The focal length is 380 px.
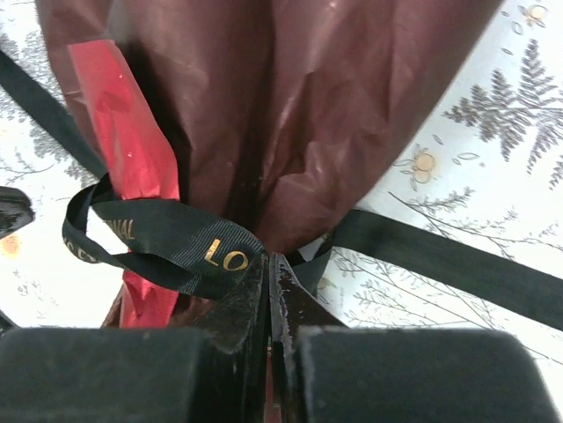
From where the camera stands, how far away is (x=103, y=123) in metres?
0.179

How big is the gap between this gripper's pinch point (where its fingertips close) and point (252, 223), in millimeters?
51

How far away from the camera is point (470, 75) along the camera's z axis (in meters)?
0.206

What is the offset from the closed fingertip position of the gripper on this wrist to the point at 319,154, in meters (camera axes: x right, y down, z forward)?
(0.022, -0.046, 0.030)

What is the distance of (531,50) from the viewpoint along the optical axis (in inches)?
7.74

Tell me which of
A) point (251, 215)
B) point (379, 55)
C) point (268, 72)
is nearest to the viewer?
point (379, 55)

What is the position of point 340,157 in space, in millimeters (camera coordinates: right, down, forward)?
(27, -25, 175)

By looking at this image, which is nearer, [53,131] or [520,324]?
[520,324]

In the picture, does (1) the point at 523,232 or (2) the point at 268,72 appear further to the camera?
(1) the point at 523,232

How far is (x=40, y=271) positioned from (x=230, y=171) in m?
0.241

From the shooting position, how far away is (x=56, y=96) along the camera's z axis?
12.13 inches

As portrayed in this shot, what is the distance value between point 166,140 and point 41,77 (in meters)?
0.226

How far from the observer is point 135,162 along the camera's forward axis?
0.561ft

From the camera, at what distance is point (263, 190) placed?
7.69 inches

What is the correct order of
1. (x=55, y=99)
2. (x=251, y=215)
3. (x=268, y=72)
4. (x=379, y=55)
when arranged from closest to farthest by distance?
(x=379, y=55)
(x=268, y=72)
(x=251, y=215)
(x=55, y=99)

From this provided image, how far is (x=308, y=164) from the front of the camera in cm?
18.2

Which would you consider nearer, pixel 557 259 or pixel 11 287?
pixel 557 259

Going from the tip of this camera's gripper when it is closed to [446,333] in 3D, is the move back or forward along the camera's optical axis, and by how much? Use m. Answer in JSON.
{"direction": "back", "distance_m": 0.115}

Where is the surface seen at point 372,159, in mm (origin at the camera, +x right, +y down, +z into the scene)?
(42, -24, 178)

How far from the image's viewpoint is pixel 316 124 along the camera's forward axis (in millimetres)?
180

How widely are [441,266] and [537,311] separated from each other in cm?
5.1

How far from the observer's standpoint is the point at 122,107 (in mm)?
170

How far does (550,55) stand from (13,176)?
40.0cm

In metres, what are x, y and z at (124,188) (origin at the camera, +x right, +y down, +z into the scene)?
(-0.074, -0.011, 0.177)

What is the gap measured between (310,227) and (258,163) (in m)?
0.041

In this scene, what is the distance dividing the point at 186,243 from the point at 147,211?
24 mm

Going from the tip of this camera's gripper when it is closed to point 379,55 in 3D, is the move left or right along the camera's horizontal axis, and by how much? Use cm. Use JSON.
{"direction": "right", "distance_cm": 4.5}
